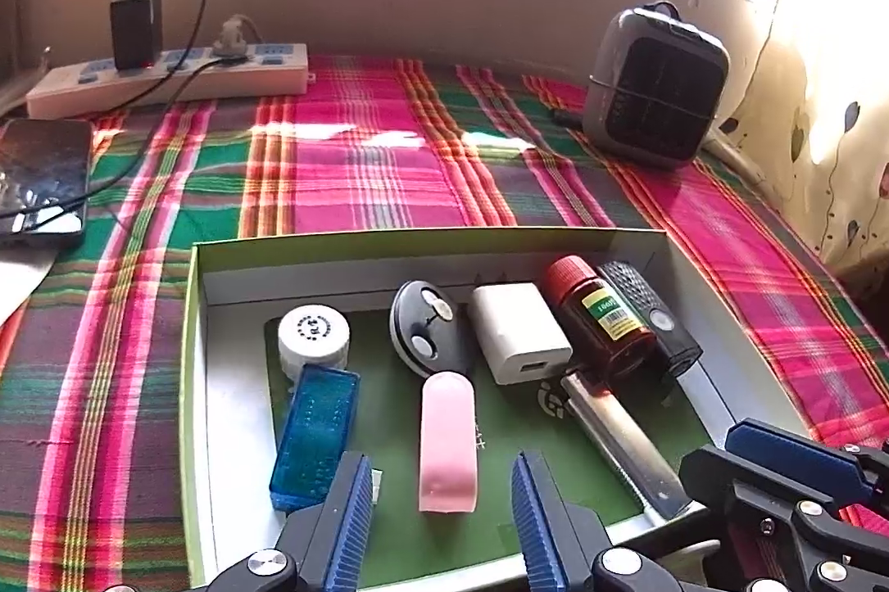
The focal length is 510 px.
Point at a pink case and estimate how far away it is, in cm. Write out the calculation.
Position in the image: (446, 443)
Endpoints: (419, 442), (477, 442)
Size in the image = 477 − 419 = 58 px
Physical size ≈ 1.8 cm
Distance = focal length × physical size ÷ size in the image = 510 × 1.8 ÷ 58 = 15.8 cm
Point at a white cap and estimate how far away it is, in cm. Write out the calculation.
Position in the image: (315, 335)
Endpoints: (277, 350), (349, 328)
Size in the image = √((349 − 277)² + (350 − 328)²) = 75 px
Physical size ≈ 2.8 cm
Distance = focal length × physical size ÷ size in the image = 510 × 2.8 ÷ 75 = 19.0 cm
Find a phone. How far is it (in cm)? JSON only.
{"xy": [29, 185], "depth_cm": 21.0}
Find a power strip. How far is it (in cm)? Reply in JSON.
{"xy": [248, 79], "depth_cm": 34.5}
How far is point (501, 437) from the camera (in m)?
0.190
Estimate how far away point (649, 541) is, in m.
0.138
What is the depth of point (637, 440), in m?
0.186
